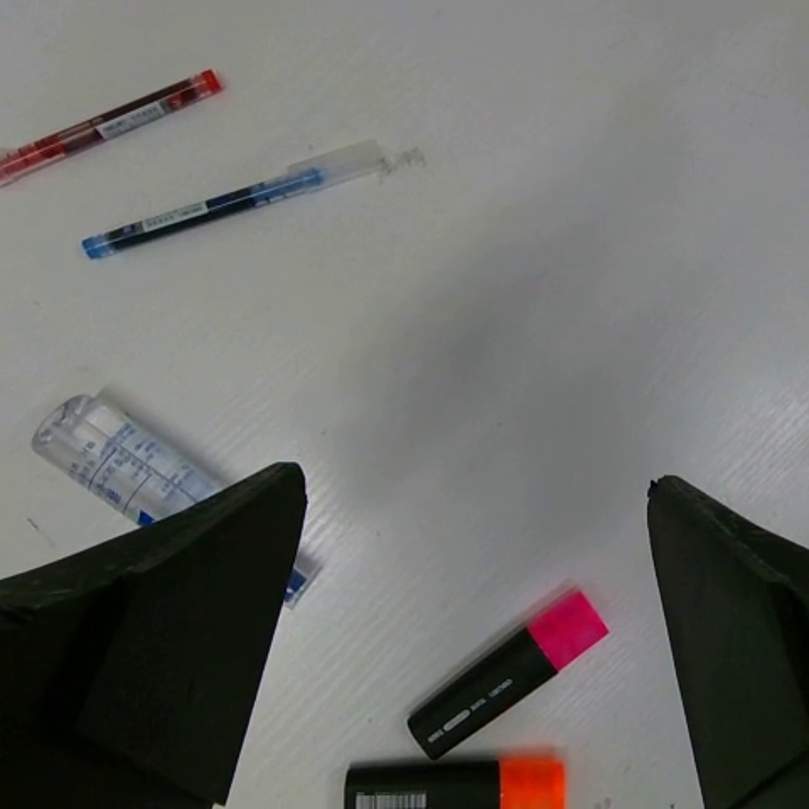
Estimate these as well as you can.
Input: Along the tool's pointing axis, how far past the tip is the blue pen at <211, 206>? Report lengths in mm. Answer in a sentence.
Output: The approach depth from the fingertips to the blue pen at <211, 206> is about 184 mm.
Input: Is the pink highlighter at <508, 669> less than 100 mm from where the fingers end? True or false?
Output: false
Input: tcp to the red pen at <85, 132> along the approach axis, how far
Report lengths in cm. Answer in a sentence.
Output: Along the tool axis, the red pen at <85, 132> sits beyond the tool tip by 20.5 cm.
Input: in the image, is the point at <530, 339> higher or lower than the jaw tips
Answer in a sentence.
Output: The point at <530, 339> is higher in the image.
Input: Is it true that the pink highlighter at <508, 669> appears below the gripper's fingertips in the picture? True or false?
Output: True.
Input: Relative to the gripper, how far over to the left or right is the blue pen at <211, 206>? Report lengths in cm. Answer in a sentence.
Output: For the fingers to line up with the blue pen at <211, 206>, the hand should shift 12.9 cm left.
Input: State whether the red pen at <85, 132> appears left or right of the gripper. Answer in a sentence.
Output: Relative to the end effector, the red pen at <85, 132> falls on the left.
